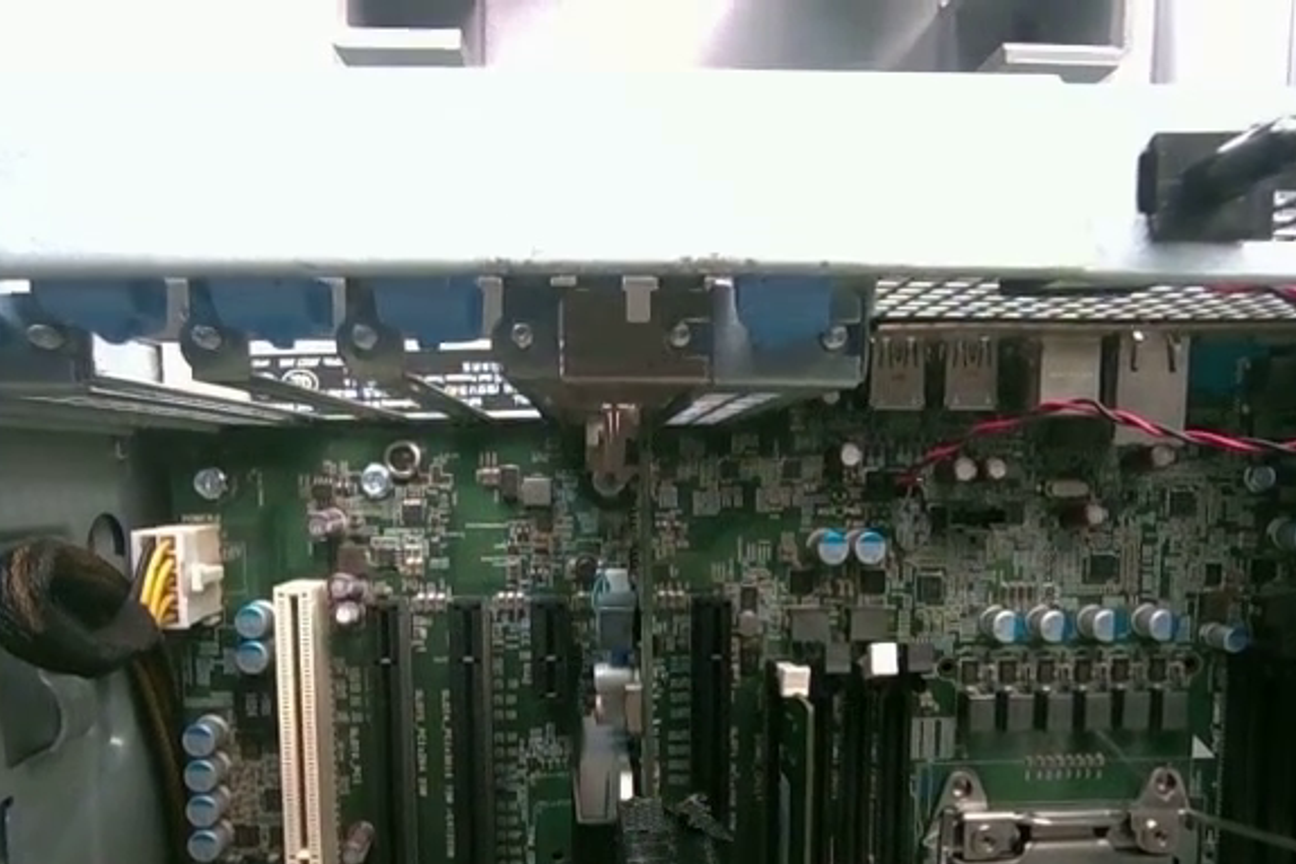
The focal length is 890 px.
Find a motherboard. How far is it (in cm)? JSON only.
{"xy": [908, 626], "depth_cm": 23.1}
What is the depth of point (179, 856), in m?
0.226
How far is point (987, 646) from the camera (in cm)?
23.2
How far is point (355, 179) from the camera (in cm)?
7.3
